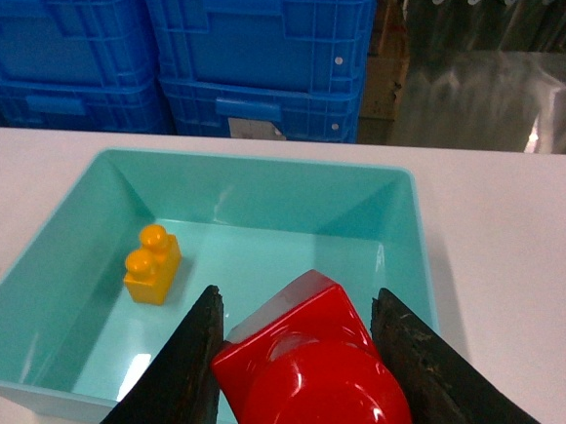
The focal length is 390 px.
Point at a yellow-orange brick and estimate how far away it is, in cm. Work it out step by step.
Location: (151, 264)
Edge pixels: (135, 300), (167, 232)
Apparent span = √((167 − 135)² + (300 − 232)²) = 75 px
Real span ≈ 7.3 cm
Distance = focal length × real span ÷ apparent span = 390 × 7.3 ÷ 75 = 38.0 cm
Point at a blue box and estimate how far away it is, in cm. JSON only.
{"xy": [57, 49], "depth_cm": 58.1}
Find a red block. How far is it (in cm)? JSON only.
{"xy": [317, 360], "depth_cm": 6.7}
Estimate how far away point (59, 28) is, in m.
0.55
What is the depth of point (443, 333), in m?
0.36
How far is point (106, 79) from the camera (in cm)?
60.4
